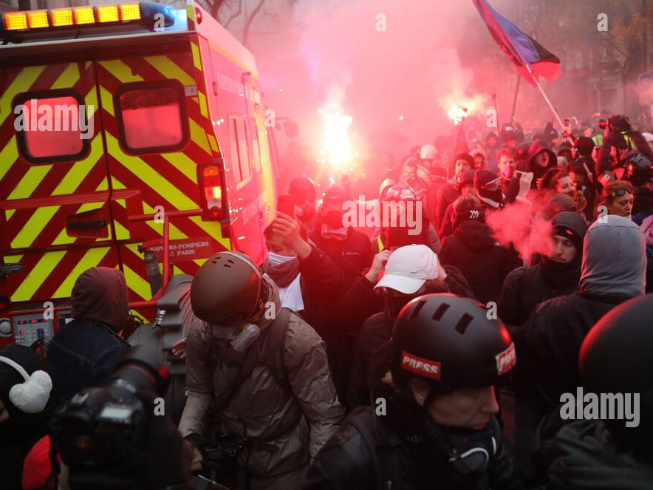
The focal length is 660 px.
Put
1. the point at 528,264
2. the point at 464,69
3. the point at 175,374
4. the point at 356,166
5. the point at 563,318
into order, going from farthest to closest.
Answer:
1. the point at 464,69
2. the point at 356,166
3. the point at 528,264
4. the point at 175,374
5. the point at 563,318

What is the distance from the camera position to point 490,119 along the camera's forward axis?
864 inches

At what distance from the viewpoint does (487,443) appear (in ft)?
6.86

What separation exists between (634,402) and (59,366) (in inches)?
110

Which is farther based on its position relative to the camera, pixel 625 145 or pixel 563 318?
pixel 625 145

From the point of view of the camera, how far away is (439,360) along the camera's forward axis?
6.73 feet

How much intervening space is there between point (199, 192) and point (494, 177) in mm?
2663

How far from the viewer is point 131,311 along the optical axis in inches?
216

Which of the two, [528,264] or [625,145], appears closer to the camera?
[528,264]

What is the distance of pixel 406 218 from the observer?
5.76 metres

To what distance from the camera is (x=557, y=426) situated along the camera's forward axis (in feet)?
9.58

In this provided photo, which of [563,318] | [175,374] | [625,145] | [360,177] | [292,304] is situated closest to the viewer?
[563,318]

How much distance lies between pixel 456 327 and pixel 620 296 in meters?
1.30

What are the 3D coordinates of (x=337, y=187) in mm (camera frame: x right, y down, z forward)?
(94, -481, 5504)

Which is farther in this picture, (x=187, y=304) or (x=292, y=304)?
(x=292, y=304)

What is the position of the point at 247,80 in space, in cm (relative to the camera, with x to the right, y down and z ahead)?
(-93, -196, 798)

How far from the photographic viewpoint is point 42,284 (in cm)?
559

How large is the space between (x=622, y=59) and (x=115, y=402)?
49.4 m

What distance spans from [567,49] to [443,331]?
163ft

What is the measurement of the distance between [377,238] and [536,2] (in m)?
42.3

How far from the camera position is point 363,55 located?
27965 millimetres

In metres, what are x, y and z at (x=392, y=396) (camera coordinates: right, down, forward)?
(0.22, 0.51, 2.20)

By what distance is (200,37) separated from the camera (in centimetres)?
539
